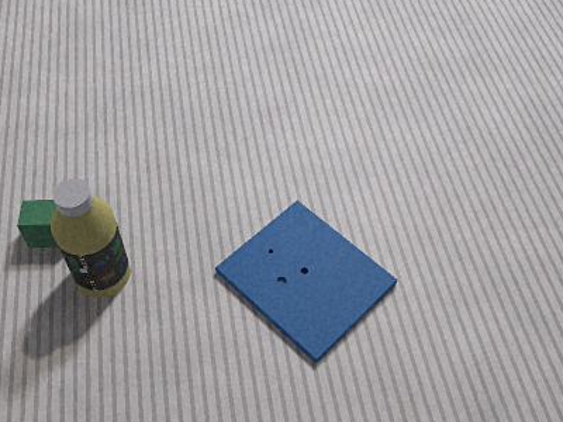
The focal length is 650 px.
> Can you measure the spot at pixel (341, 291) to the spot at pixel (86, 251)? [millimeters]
238 millimetres.
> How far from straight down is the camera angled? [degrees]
35 deg.
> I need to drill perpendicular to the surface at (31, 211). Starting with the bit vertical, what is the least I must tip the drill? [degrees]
0 deg.
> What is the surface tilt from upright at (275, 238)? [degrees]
90 deg.
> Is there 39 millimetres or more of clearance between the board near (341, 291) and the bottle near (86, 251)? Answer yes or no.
Yes.
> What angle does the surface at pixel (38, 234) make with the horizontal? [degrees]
90 deg.
